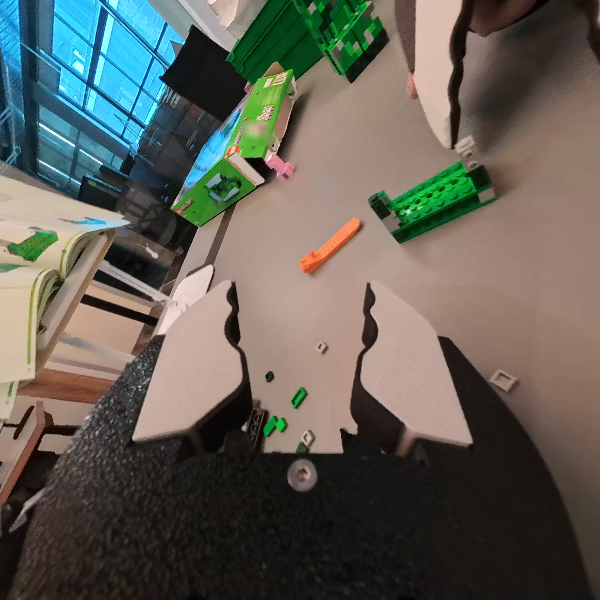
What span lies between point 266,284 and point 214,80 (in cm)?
147.1

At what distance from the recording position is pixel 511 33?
0.683 feet

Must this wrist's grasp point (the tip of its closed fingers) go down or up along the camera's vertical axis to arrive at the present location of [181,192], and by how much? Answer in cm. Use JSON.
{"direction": "up", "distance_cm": 24.8}

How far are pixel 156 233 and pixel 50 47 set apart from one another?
351.1 centimetres

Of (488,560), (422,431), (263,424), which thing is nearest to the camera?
(488,560)

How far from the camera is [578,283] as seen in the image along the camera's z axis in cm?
12.0

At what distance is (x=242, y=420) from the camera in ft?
0.25

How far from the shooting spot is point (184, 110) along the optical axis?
10.717 ft

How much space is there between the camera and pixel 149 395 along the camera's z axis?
6.9 centimetres

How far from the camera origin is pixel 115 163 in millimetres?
4440

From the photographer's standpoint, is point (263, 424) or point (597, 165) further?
point (263, 424)

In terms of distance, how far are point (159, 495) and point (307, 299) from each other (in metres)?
0.21

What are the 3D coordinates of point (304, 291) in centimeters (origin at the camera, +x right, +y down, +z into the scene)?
(0.4, -0.9, 25.9)

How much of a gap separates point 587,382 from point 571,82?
0.615 ft

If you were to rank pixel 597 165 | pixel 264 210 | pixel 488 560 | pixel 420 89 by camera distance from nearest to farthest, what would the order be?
pixel 488 560, pixel 597 165, pixel 420 89, pixel 264 210

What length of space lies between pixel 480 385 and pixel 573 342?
3.22 inches

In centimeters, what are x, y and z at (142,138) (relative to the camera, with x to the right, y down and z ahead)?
(-230.7, -236.7, 369.9)

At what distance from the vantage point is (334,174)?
1.018 feet

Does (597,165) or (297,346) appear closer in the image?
(597,165)

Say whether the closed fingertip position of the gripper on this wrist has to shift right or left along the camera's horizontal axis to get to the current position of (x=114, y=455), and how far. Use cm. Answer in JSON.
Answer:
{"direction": "left", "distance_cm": 4.2}

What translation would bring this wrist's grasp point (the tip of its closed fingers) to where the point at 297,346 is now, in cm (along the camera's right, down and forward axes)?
(-0.3, 5.2, 8.8)

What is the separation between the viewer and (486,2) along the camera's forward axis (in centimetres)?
17.3

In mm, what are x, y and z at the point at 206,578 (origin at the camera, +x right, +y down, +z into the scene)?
(-14, 42, 38)

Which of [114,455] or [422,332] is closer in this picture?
[114,455]

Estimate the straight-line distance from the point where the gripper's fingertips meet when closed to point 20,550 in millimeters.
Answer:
509

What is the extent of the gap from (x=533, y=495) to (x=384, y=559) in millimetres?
35

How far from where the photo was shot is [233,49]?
571mm
